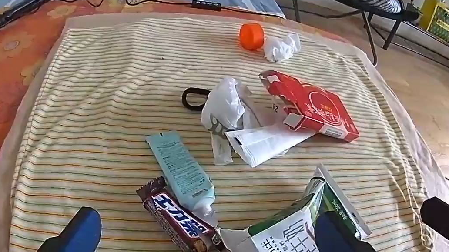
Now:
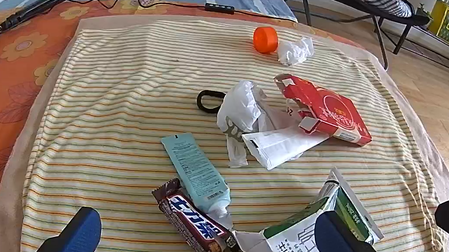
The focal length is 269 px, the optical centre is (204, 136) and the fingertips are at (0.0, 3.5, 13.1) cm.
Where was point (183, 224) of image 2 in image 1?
[167, 223]
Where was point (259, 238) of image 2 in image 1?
[244, 235]
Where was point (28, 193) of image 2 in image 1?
[15, 194]
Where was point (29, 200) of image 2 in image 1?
[17, 201]
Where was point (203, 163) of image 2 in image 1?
[188, 161]
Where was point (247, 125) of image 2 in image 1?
[231, 123]
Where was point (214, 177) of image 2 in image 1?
[198, 174]
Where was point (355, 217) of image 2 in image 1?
[342, 213]
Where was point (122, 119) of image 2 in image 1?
[107, 118]
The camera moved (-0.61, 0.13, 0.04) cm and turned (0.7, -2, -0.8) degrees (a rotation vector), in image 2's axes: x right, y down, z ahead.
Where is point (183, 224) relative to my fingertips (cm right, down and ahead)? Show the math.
In image 1: (167, 223)
Lens distortion: small
With the camera's turn undone = (167, 223) rotated by (-0.7, 2, 0.8) degrees = (175, 226)
Shift in x = 175 - 183 = -8 px, too small to triangulate
Estimated depth ≈ 21.4 cm
Right of the camera ≈ -1.8 cm
Down from the camera ≈ 7.3 cm
From the fingertips = (right, down, depth) - fingertips = (-1.8, 7.3, 21.4) - (0.0, 3.5, 13.1) = (-1.8, 3.8, 8.3) cm
Would closing now pinch that exact spot? no
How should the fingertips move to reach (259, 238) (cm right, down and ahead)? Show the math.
In image 1: (244, 235)
Lens distortion: small
With the camera's turn undone = (244, 235) rotated by (-0.7, 2, 0.8) degrees = (252, 240)
Shift in x = 252 - 259 = -7 px, too small to triangulate
Estimated depth ≈ 19.8 cm
Right of the camera ≈ 4.3 cm
Down from the camera ≈ 8.0 cm
From the fingertips = (right, down, depth) - fingertips = (4.3, 8.0, 19.8) - (0.0, 3.5, 13.1) = (4.3, 4.5, 6.7) cm
Would closing now pinch that exact spot? no
